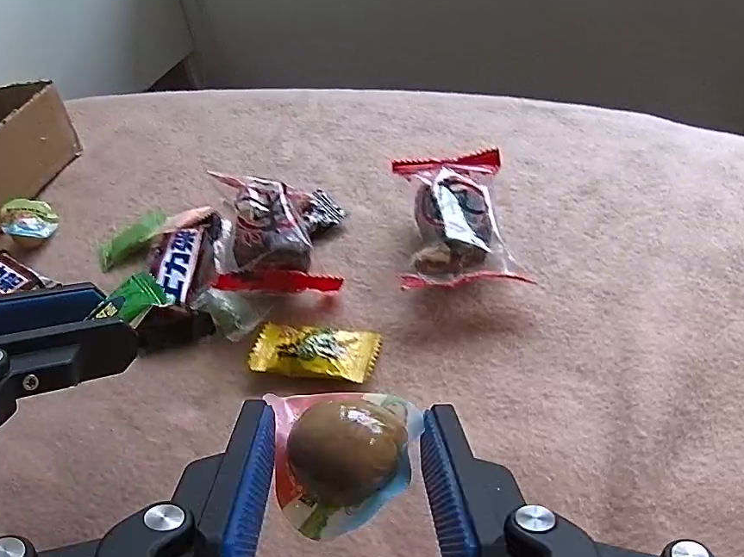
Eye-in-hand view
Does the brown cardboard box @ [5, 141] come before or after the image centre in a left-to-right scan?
before
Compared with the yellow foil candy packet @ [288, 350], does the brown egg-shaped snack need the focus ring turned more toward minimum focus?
yes
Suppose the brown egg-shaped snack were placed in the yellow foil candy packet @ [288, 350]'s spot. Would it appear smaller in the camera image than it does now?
yes
